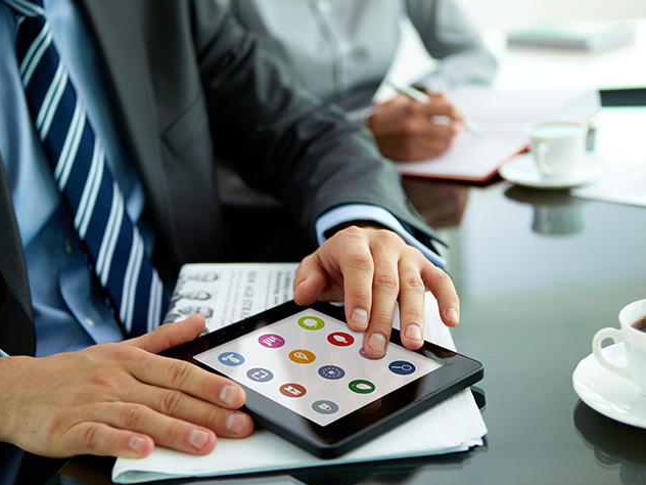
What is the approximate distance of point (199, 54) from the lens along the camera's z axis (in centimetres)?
120

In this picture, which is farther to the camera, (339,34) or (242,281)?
(339,34)

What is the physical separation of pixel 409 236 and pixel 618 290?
24cm

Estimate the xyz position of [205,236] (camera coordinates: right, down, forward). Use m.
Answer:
(-0.21, -0.01, 1.16)

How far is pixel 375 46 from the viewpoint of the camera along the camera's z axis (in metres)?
1.65

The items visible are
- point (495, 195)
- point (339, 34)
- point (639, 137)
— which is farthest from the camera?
point (339, 34)

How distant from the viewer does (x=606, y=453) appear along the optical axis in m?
0.45

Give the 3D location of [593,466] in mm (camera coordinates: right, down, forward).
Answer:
(186, 153, 442)

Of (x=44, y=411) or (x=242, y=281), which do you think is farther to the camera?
(x=242, y=281)

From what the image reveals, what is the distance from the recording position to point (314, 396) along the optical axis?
0.50 meters

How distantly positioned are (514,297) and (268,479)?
0.37 m

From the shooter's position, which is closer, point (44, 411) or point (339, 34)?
point (44, 411)

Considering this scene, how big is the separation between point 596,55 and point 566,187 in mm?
839

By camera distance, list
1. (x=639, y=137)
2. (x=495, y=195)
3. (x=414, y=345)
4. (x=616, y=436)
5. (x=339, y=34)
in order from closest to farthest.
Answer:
(x=616, y=436), (x=414, y=345), (x=495, y=195), (x=639, y=137), (x=339, y=34)

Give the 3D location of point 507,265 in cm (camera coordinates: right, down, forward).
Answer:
(22, 3, 78)

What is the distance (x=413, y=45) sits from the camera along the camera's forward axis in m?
3.08

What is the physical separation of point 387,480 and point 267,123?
2.78 feet

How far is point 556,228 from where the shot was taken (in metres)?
0.87

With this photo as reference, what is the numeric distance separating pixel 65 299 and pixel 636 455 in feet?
2.39

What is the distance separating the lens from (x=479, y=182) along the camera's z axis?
1.07 m

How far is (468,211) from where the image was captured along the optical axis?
3.15ft

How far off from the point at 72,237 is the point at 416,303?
554 millimetres

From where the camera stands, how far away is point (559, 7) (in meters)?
2.59
